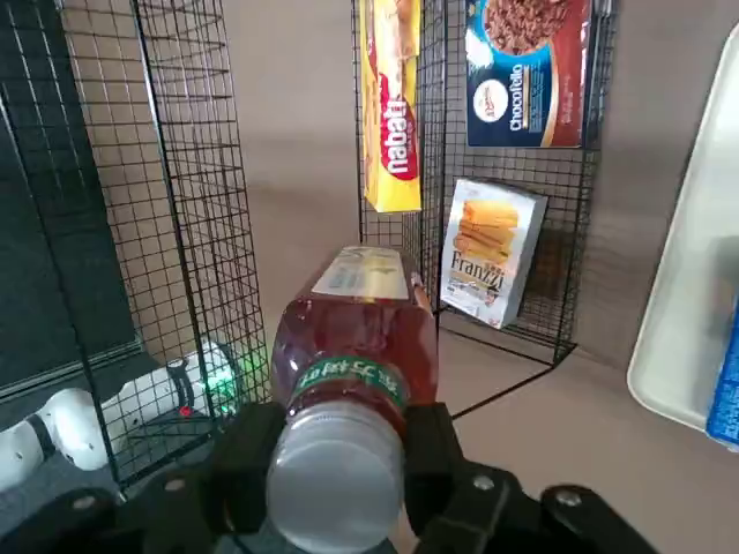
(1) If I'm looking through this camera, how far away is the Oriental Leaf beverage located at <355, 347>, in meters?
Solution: 0.162 metres.
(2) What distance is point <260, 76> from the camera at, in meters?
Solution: 0.766 metres.
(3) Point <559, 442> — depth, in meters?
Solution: 0.566 metres.
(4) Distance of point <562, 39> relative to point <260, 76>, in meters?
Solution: 0.543 metres.
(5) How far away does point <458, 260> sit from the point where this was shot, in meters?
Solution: 0.536 metres.
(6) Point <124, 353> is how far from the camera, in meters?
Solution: 1.665 metres.
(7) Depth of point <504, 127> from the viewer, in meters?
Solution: 0.445 metres.
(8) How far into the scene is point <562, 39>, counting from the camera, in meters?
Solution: 0.385 metres.
